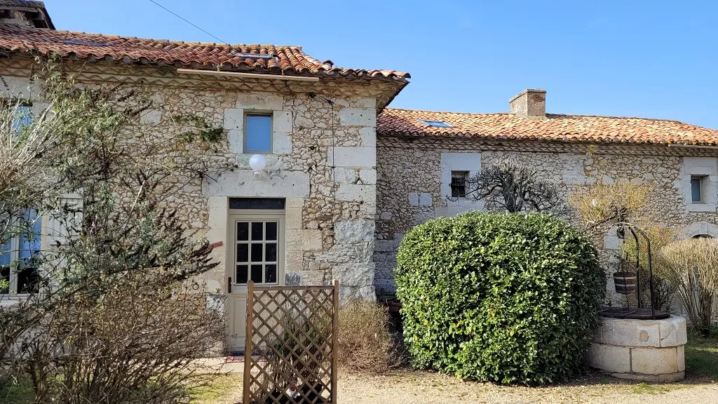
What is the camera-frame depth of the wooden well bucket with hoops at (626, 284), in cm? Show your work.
Edge pixels: (614, 283), (636, 283)
Actual span parallel to the image plane ≈ 29.6 cm
Span in the image = 636 − 614 = 22 px
Focal length ≈ 500 px
Distance = focal length × actual span / span in the image = 500 × 29.6 / 22 = 672.7 cm
